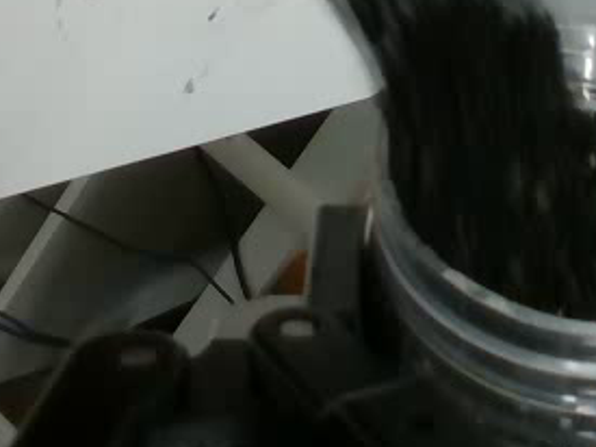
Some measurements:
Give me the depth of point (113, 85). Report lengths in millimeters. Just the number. 538
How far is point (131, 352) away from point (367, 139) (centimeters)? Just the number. 115.8
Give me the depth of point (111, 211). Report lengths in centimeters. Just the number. 153.2
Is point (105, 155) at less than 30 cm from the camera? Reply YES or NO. NO
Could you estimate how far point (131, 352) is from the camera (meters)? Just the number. 0.146
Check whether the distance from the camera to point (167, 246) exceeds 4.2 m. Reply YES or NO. NO
